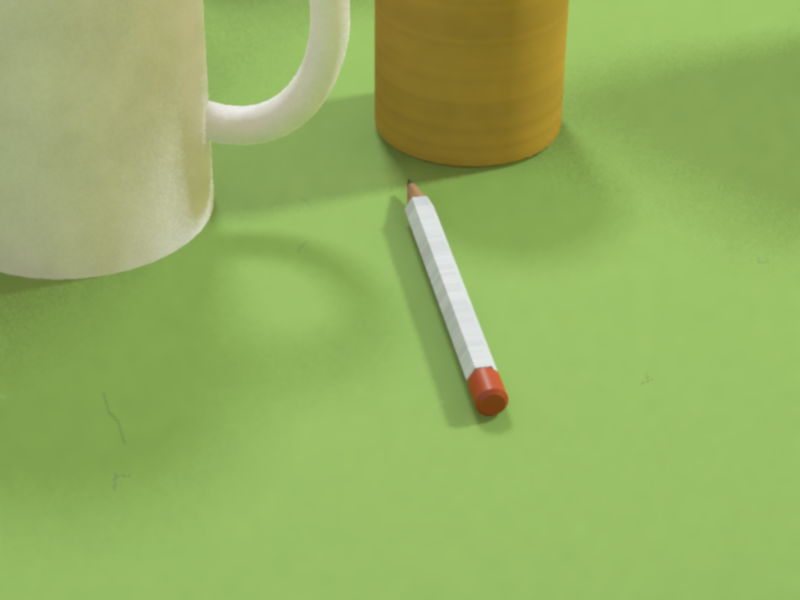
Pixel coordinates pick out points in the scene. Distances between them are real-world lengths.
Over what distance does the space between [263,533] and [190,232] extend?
0.384ft

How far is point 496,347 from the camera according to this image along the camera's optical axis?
45.1cm

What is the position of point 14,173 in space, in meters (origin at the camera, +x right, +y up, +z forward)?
(-0.093, 0.031, 0.458)

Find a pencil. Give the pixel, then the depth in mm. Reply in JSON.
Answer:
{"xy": [455, 305], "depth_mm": 453}

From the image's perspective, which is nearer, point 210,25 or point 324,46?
point 324,46

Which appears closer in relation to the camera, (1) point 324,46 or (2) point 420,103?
(1) point 324,46

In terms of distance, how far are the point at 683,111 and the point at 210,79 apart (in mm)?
140

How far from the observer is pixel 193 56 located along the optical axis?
1.533 ft

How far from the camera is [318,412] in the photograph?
430 mm

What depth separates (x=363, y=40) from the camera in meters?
0.586

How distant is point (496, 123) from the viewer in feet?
1.683

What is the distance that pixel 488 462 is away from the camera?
415 millimetres

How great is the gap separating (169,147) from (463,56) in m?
0.085

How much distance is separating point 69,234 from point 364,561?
0.422 feet

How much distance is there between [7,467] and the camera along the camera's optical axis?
413mm

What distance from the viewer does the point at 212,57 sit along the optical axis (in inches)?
22.66

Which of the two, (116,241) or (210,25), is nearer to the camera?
(116,241)

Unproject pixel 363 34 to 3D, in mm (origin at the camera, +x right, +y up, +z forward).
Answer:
(-11, 82, 589)
